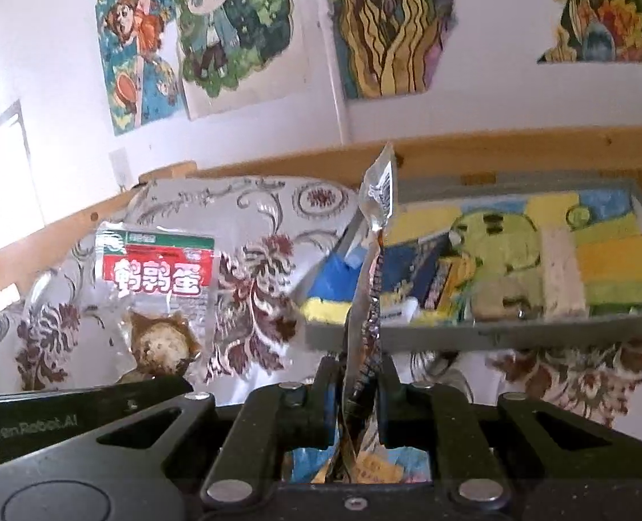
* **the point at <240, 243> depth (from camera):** 0.49m
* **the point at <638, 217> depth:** 0.39m
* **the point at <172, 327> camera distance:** 0.21m
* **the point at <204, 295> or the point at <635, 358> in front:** the point at <635, 358>
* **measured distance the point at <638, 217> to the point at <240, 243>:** 0.47m
